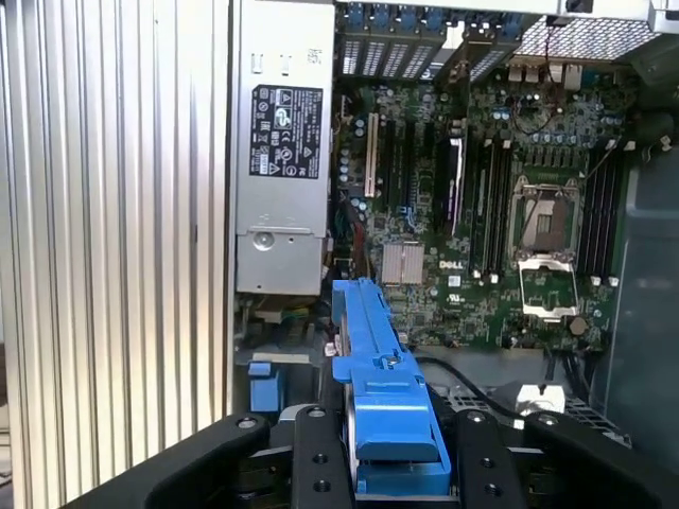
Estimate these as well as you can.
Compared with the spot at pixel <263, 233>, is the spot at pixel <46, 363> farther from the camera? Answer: Yes.
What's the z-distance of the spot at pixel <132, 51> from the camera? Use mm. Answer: 466 mm.
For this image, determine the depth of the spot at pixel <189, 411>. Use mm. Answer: 527 mm.
